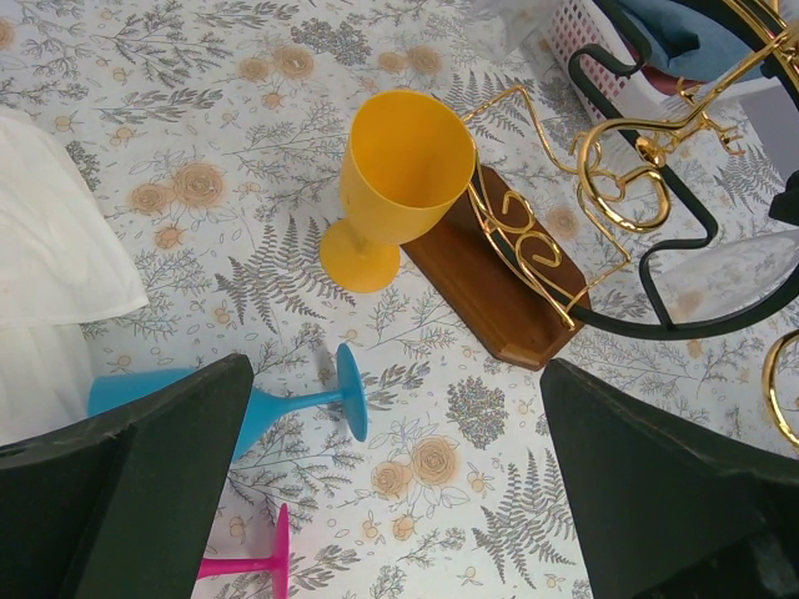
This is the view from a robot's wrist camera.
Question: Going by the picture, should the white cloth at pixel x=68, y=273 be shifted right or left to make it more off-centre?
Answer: left

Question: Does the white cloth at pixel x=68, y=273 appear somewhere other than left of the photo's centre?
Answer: no

